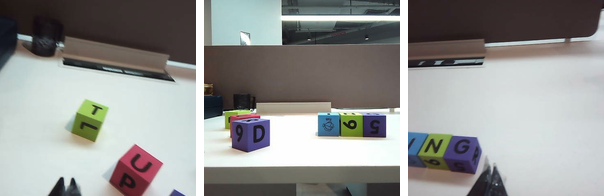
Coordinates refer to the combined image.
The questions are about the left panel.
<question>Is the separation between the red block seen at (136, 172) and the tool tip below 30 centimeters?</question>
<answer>yes</answer>
